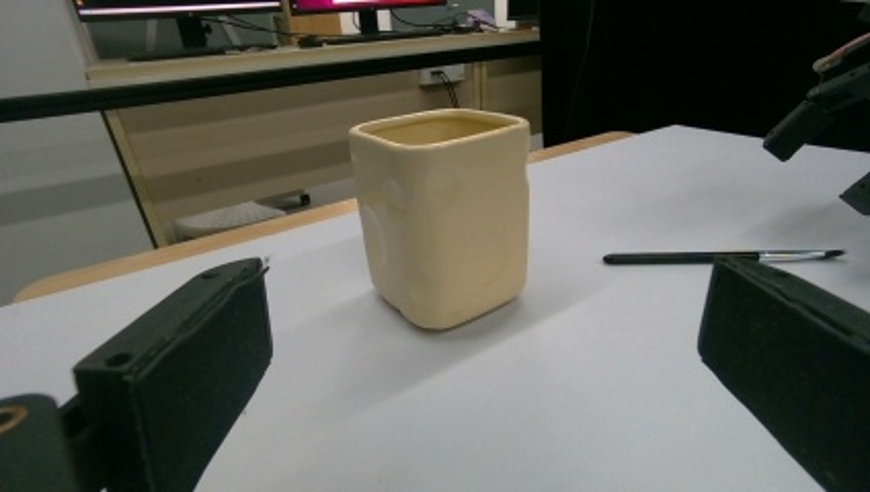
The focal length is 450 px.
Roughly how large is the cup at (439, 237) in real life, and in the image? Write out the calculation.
True size ≈ 13.9 cm
Endpoints: (439, 109), (439, 331)
Apparent size = 331 - 109 = 222 px
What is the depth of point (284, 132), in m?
1.379
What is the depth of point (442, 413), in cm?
20.5
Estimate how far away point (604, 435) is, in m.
0.188
